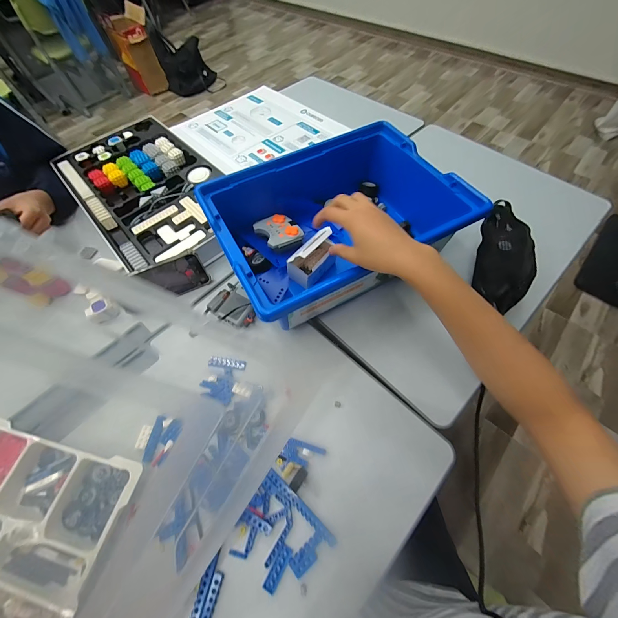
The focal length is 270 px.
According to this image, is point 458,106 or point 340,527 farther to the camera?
point 458,106

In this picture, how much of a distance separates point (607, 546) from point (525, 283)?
0.338m

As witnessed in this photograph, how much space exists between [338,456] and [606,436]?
29.1 centimetres

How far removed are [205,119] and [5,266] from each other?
0.666m

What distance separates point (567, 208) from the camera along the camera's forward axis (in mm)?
601

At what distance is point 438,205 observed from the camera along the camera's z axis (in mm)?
501

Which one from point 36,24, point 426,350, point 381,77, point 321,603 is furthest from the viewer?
point 381,77

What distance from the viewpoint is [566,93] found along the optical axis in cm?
172.1

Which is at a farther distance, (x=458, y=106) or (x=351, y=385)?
(x=458, y=106)

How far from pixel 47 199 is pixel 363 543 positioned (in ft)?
2.814

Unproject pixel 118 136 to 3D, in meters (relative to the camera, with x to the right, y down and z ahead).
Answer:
(-0.513, -0.463, 0.729)

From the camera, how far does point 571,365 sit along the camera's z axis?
1.012 meters

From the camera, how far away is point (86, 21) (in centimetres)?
172.7

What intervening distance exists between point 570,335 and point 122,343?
1463 millimetres

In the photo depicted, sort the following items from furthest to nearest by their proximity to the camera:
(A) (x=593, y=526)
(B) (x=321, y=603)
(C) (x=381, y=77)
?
1. (C) (x=381, y=77)
2. (B) (x=321, y=603)
3. (A) (x=593, y=526)

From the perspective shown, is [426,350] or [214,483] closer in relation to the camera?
[214,483]

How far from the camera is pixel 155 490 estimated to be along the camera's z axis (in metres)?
0.350

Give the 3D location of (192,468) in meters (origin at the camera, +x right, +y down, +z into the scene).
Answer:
(-0.164, 0.223, 0.379)

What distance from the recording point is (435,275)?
30.7 centimetres

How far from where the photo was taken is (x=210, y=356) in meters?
0.473

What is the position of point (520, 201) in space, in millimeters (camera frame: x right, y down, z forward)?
(535, -272, 685)

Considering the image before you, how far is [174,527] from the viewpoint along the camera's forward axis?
1.125 ft

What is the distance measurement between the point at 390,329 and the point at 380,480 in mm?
243
